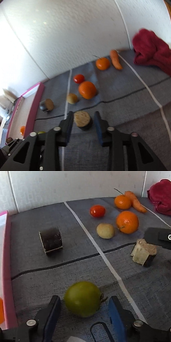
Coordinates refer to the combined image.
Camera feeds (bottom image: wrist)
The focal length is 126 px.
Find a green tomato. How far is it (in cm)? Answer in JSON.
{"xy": [82, 299], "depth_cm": 10.0}
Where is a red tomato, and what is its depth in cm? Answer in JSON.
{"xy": [97, 211], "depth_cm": 22.8}
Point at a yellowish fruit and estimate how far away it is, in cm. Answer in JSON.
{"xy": [105, 231], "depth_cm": 18.3}
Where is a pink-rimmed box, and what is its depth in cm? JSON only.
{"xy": [6, 266], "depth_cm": 13.7}
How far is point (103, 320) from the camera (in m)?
0.115
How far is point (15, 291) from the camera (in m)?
0.132
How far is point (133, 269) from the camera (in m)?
0.154
